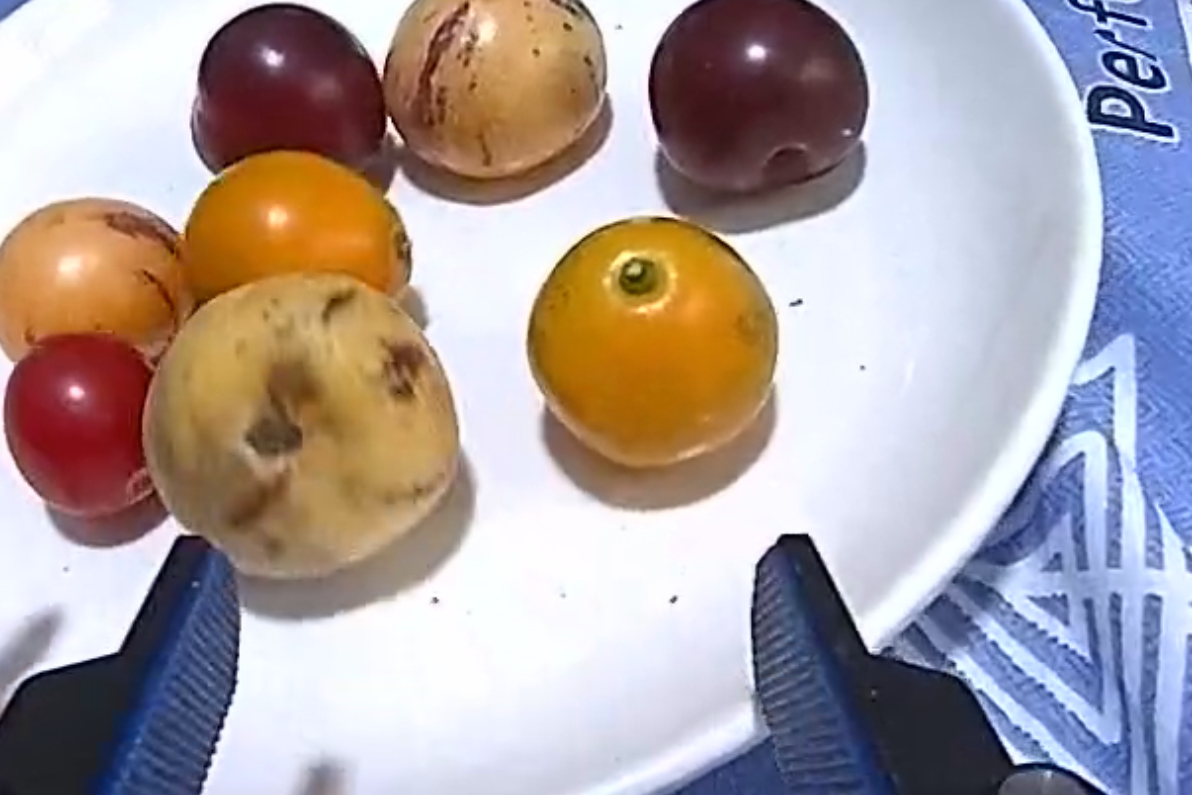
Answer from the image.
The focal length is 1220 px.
Operator: If the arms must not cross, with one working from the image's left and the other from its right, which object goes to the right arm, the pale fruit located at (x=301, y=426) or the red tomato located at (x=80, y=422)? Format: JSON
Robot: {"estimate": "the pale fruit"}
Operator: Which side of the pale fruit located at (x=301, y=426), right or left from the camera's view, is farther from the red tomato located at (x=80, y=422) for a hand to reach in? Format: JSON
Robot: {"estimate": "right"}
